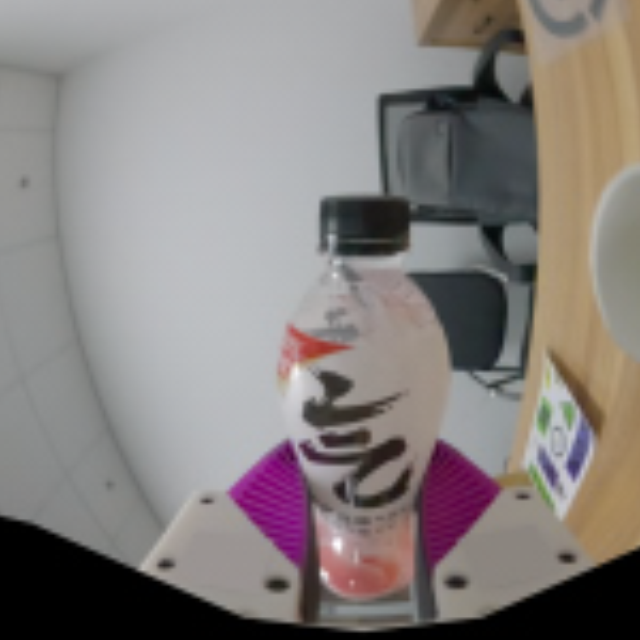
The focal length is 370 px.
Seen from the camera, the spot at pixel [96, 326] lies at a depth of 5.9 ft.
Measured point to point, the spot at pixel [398, 57] and the spot at pixel [155, 373] are 6.2 ft apart.
The z-distance from the camera to the spot at pixel [339, 185] is 4.7 ft.
The camera sees the spot at pixel [398, 57] at a depth of 4.0 ft.
The spot at pixel [501, 339] has a depth from the camera of 4.0 ft.
The spot at pixel [155, 373] is farther from the camera than the spot at pixel [100, 194] by 0.9 ft.
Measured from the camera, the spot at pixel [189, 369] is 5.9 ft away.
